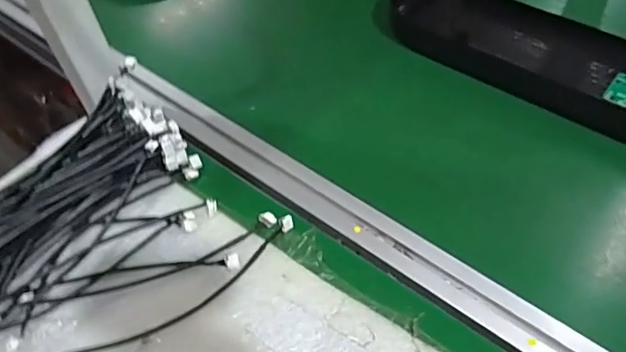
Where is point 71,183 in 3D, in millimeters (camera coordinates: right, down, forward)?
(-225, 8, 481)

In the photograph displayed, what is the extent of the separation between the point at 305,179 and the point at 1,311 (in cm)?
28.2

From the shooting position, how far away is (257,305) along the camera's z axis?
42.1cm

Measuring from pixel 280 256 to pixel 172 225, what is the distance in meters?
0.104

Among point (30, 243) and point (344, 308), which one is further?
point (30, 243)

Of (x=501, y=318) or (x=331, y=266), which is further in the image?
(x=331, y=266)

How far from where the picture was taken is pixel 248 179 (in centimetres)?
51.2

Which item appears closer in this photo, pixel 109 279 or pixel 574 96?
pixel 109 279

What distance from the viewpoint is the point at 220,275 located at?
437mm

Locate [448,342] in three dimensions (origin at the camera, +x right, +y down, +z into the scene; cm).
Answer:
(10.5, 12.9, 39.7)

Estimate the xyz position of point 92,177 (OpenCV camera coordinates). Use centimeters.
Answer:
(-20.9, 0.2, 49.0)

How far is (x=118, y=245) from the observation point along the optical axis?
46.0 cm

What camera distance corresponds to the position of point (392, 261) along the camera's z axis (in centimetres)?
45.0

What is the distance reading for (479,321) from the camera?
40.9 cm

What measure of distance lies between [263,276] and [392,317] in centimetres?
11.4

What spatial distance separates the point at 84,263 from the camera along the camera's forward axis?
45.3 cm

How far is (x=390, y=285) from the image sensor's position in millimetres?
435

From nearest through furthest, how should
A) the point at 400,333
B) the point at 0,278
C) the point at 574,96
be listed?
1. the point at 400,333
2. the point at 0,278
3. the point at 574,96

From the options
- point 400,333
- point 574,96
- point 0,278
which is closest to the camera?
point 400,333

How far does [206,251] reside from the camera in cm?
45.4

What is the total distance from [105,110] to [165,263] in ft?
0.590

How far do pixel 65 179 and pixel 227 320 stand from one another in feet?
0.680

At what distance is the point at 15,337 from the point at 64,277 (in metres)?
0.059
